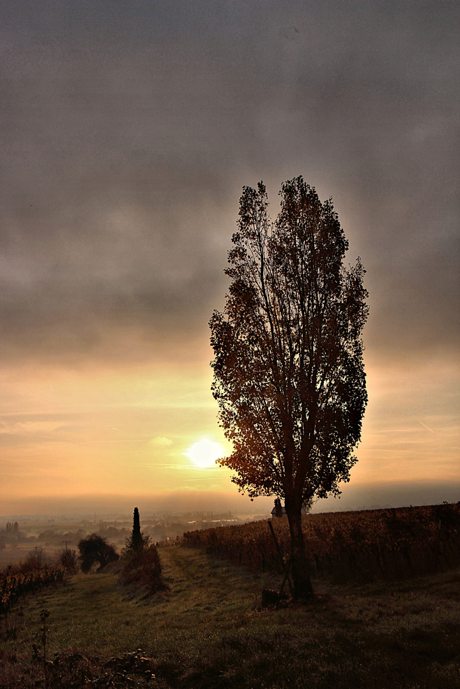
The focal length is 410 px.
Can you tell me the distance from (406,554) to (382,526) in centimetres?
218

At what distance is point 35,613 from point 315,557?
18035 mm

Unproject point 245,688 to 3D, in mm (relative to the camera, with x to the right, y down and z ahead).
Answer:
(344, 7880, 9445)

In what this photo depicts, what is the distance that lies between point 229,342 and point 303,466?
674 cm

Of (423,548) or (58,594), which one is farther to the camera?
(58,594)

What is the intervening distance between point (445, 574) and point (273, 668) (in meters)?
13.6

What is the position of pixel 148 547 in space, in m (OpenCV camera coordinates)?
(-8.86, 22.07, 44.88)

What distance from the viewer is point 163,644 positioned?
527 inches

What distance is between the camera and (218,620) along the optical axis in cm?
1684

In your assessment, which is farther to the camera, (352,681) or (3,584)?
(3,584)

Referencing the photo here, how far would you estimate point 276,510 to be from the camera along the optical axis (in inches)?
2073

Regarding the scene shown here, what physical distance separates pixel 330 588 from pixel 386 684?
13148 mm

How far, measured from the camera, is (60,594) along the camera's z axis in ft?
105

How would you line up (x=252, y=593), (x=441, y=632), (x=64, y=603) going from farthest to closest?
1. (x=64, y=603)
2. (x=252, y=593)
3. (x=441, y=632)

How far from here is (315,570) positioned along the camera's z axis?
2436 cm

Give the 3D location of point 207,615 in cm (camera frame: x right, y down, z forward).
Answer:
(-98, 1212, 1842)

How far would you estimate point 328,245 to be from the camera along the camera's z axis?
20906 mm

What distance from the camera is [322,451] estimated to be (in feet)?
61.9

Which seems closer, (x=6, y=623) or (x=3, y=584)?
(x=6, y=623)

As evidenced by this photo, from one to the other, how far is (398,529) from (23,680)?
19.7 metres

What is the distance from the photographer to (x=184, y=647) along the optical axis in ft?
41.2

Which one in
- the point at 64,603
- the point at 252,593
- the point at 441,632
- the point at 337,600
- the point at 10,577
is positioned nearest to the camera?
the point at 441,632

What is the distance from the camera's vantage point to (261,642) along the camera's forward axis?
38.7ft
